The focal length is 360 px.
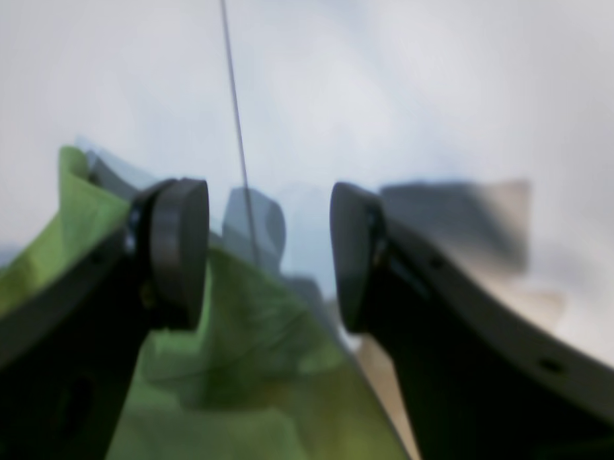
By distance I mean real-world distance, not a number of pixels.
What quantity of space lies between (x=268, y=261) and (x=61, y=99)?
11.4 cm

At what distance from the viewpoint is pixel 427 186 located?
0.385ft

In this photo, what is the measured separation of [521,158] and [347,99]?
0.053 m

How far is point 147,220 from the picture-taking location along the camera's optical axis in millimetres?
80

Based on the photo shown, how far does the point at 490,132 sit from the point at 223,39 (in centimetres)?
9.1

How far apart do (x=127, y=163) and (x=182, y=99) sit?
37mm

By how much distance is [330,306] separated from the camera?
133mm

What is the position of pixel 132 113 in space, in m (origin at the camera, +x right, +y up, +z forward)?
(-0.070, 0.046, 0.138)

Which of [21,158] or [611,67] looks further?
[21,158]

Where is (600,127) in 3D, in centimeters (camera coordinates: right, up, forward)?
(7.7, 2.7, 10.5)

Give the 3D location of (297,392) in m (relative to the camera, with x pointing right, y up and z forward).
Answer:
(-0.004, -0.063, 0.140)

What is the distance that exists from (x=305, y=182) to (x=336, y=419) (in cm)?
9.0

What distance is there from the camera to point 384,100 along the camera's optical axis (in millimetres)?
116

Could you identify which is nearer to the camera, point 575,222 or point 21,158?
point 575,222

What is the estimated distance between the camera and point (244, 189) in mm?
132

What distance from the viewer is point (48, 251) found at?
14.9 centimetres

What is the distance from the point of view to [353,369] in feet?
0.439

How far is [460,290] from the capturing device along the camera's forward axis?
0.237 feet

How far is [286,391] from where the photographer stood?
0.141 meters

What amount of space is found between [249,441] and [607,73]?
0.566ft
